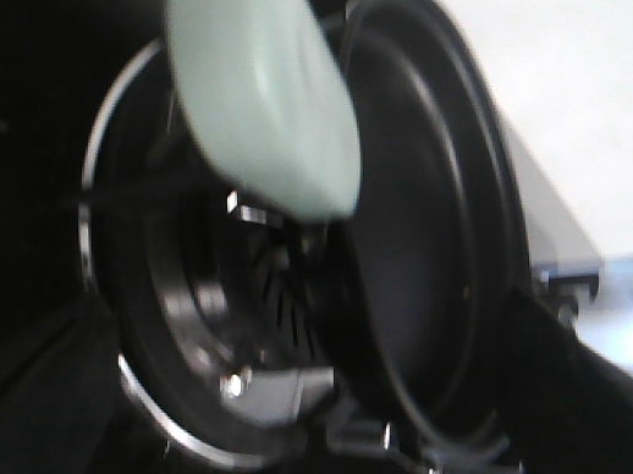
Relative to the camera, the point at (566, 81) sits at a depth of 0.59 meters.
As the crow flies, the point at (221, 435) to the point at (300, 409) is 0.05 meters.
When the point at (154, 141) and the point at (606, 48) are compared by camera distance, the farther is the point at (606, 48).
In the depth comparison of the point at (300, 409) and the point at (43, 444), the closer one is the point at (43, 444).
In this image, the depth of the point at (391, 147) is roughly 0.25 meters.
